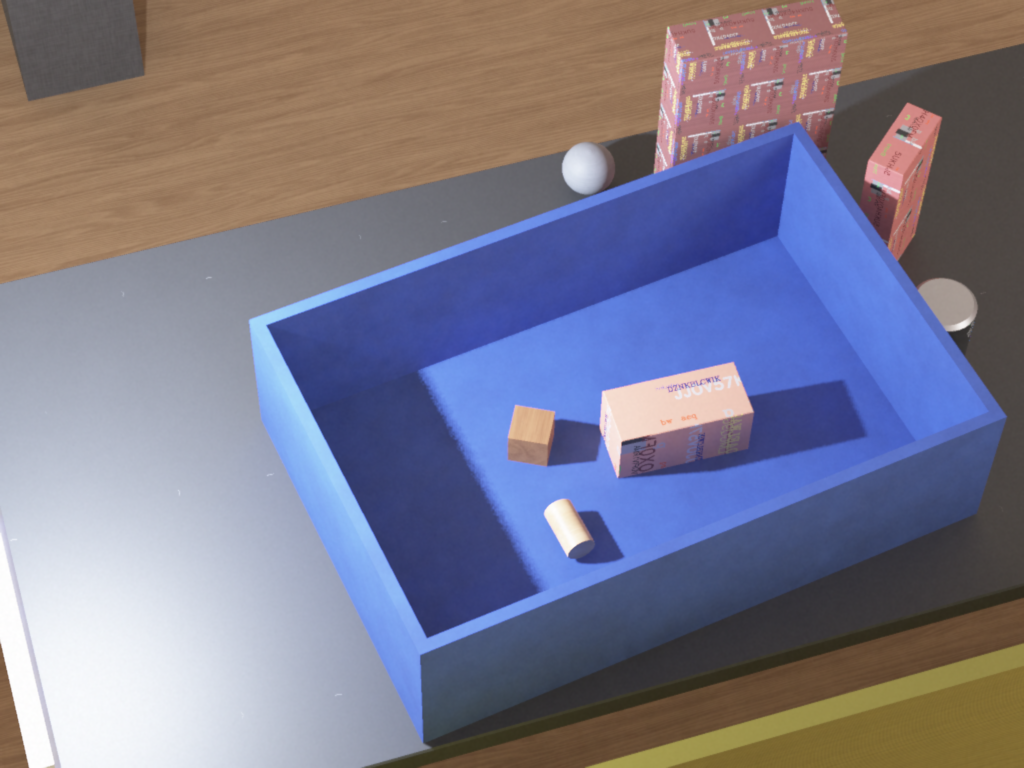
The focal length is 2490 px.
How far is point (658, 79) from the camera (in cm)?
399.3
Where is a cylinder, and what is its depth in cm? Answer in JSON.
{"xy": [569, 529], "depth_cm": 241.4}
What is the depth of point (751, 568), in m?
2.337
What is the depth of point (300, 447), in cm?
236.7
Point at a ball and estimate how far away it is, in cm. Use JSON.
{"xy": [588, 168], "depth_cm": 265.1}
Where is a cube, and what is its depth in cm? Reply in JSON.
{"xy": [531, 435], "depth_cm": 246.2}
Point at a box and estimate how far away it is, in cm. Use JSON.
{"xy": [900, 177], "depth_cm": 247.1}
